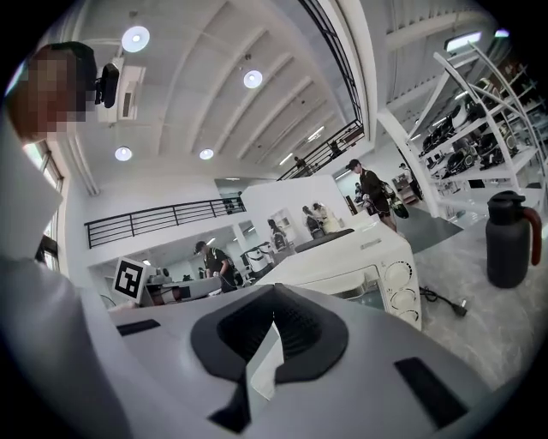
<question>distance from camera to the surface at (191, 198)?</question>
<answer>approx. 15.0 feet</answer>
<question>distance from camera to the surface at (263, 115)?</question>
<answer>approx. 15.8 feet</answer>
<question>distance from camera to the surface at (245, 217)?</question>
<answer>approx. 19.1 feet</answer>
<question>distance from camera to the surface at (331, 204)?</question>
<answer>approx. 11.9 feet</answer>
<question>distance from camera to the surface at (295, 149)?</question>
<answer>approx. 24.2 feet</answer>
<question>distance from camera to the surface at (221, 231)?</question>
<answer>approx. 17.6 feet</answer>
